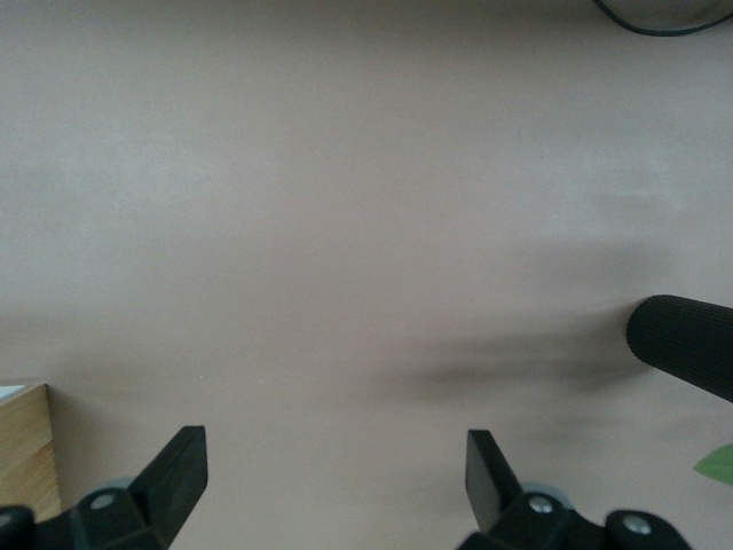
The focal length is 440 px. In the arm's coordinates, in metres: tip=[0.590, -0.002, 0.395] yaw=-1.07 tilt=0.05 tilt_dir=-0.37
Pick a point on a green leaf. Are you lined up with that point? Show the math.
Green leaf: at (716, 464)
Spot straight below the gripper: (345, 298)
Offset right in the image ≈ 0.341 m
Offset up in the image ≈ -0.137 m
Image right, in the arm's axes = (cos(yaw), sin(yaw)) = (cos(-1.07), sin(-1.07)) = (0.480, -0.877)
Image up, in the arm's axes = (-sin(yaw), cos(yaw)) = (0.877, 0.480)
Move = offset right × image right + offset up × image up = 0.341 × (0.480, -0.877) + (-0.137) × (0.877, 0.480) = (0.044, -0.365) m
Goal = tip + move = (0.590, -0.002) + (0.044, -0.365) = (0.634, -0.367) m
Distance to move = √(0.044² + (-0.365)²) = 0.368 m
Lined up (within 0.02 m)? 0.368 ≥ 0.02, so no
